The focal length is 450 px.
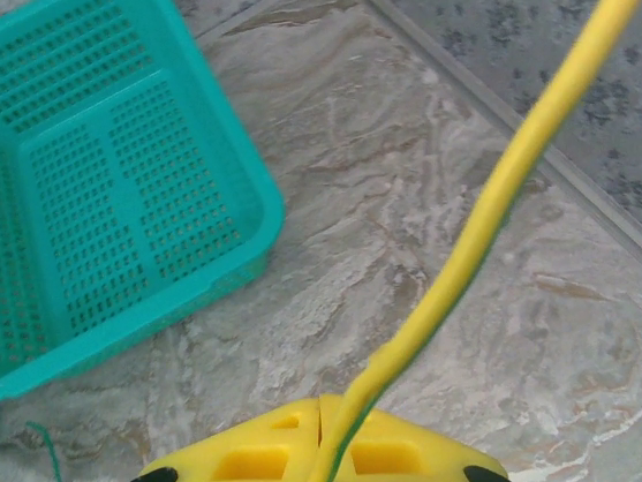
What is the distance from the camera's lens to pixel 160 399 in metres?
0.35

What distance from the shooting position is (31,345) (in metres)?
0.36

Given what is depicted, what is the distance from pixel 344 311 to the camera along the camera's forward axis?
0.36m

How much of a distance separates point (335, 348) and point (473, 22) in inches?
13.39

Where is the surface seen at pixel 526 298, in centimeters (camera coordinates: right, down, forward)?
(15.3, 4.3, 33.6)

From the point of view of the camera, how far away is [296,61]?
1.558 ft

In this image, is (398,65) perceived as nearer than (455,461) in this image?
No

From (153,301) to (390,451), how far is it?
22.8 cm

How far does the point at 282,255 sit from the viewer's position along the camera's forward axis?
385mm

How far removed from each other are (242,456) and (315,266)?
0.30 m

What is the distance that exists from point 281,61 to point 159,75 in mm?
136

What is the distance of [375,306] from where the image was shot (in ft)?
1.16

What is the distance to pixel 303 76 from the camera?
0.46 metres

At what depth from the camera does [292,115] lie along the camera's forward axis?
0.45m

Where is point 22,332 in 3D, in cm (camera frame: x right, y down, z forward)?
(-24.2, 7.4, 35.7)

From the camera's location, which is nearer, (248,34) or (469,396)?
(469,396)

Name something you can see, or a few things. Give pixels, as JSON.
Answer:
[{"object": "yellow cable", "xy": [486, 221]}]
